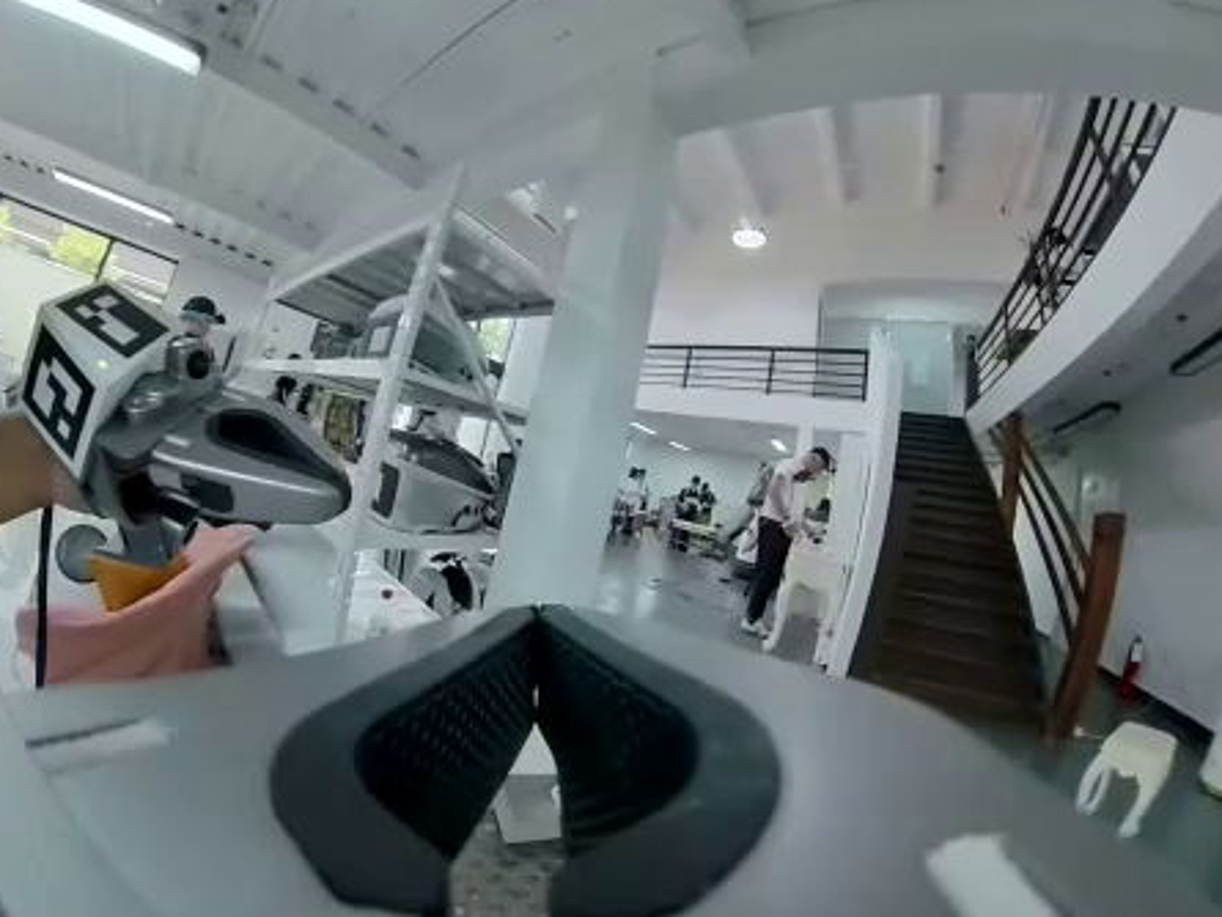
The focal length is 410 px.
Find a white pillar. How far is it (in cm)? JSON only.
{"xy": [591, 350], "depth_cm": 117.8}
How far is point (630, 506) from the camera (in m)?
6.739
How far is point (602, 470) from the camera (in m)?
1.217
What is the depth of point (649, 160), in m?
1.274
